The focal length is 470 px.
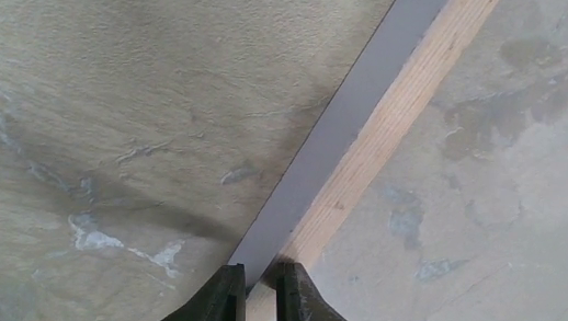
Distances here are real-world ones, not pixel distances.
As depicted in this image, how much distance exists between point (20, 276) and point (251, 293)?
7.2cm

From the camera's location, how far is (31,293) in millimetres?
143

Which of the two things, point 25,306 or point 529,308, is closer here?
point 25,306

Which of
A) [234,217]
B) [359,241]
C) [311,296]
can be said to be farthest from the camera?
[359,241]

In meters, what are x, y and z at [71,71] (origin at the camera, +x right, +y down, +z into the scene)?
(-0.052, -0.022, 0.118)

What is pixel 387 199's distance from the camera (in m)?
0.175

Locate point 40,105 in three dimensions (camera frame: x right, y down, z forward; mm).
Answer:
(-61, -14, 119)

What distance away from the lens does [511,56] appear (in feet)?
0.533

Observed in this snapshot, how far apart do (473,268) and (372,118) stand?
112 millimetres

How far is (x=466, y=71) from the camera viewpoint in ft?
0.521

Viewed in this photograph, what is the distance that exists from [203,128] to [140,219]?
3.5 cm

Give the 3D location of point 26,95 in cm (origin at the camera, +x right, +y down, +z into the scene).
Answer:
(-6.3, -1.6, 11.7)

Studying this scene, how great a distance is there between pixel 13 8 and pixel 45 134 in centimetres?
3.1

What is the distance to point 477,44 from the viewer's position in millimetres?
155

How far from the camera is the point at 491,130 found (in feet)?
0.578

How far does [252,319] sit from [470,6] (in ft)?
0.420

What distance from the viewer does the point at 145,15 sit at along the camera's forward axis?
118mm

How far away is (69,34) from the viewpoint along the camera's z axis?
0.114 m

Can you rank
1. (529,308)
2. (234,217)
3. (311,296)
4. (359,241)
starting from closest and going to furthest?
(311,296), (234,217), (359,241), (529,308)

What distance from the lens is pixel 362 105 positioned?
145 millimetres

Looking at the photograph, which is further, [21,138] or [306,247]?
[306,247]

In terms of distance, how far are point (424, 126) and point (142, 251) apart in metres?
0.104
